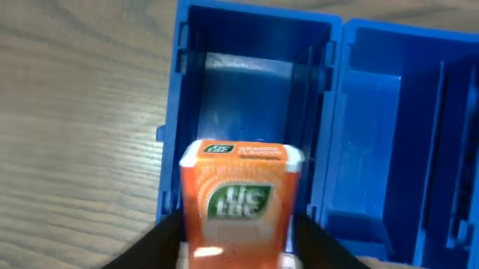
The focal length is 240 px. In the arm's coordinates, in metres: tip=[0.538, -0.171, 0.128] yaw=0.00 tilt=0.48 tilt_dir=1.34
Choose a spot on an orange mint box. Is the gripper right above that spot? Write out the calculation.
Orange mint box: pixel (241, 197)
Going straight down, the gripper lands at: (235, 224)
Gap right in the picture ≈ 0.001 m
Gap up in the picture ≈ 0.016 m
Picture right, in the arm's axes = (cos(yaw), sin(yaw)) = (cos(0.00), sin(0.00)) = (1.000, 0.000)
Picture up, in the arm's axes = (-sin(yaw), cos(yaw)) = (0.000, 1.000)
Move = gap right × picture right + gap up × picture up = 0.001 × (1.000, 0.000) + 0.016 × (0.000, 1.000) = (0.001, 0.016) m
Goal = tip + move = (0.538, -0.171) + (0.001, 0.016) = (0.539, -0.155) m
Length of the move = √(0.001² + 0.016²) = 0.016 m
Lined up (within 0.02 m)? 0.016 < 0.02, so yes
